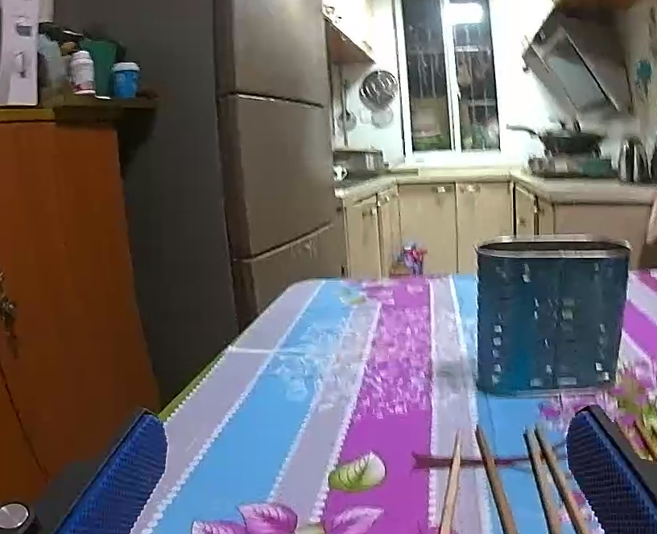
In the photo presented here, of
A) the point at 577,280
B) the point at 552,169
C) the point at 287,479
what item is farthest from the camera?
the point at 552,169

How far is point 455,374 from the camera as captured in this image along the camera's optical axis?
507 millimetres

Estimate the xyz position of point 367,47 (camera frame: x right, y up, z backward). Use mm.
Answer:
(247, 1486, -3122)

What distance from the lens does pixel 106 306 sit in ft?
3.139

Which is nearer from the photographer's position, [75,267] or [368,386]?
[368,386]

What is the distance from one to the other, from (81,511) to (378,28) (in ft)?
12.925

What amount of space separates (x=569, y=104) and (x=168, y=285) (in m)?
3.032

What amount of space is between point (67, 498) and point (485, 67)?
3961mm

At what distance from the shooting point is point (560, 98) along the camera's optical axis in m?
3.110

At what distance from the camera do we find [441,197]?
323.7cm

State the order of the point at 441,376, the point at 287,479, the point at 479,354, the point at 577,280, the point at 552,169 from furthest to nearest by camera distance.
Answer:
1. the point at 552,169
2. the point at 441,376
3. the point at 479,354
4. the point at 577,280
5. the point at 287,479

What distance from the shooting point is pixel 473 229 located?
3223mm

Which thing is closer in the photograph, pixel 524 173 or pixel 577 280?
pixel 577 280

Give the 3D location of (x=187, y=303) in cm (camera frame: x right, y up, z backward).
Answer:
(-32.7, -8.3, -111.6)

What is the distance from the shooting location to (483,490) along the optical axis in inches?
12.55

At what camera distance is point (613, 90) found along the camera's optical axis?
2.048 metres

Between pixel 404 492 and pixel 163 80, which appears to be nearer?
pixel 404 492

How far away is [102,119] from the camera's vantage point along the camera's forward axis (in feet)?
3.042

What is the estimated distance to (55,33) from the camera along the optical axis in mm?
892

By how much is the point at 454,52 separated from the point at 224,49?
3.061 meters

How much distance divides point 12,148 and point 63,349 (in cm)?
37.3

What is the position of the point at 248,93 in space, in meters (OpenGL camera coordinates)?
(-0.174, 0.369, -1.005)

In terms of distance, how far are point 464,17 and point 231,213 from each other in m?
3.255
